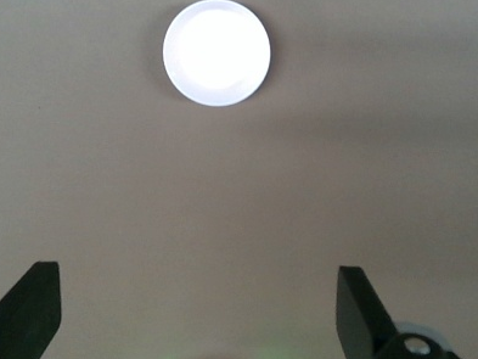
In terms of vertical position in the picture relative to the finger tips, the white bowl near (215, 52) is further up.
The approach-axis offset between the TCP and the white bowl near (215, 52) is 0.411 m.
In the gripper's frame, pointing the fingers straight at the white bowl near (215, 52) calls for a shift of 0.006 m left and 0.101 m up.
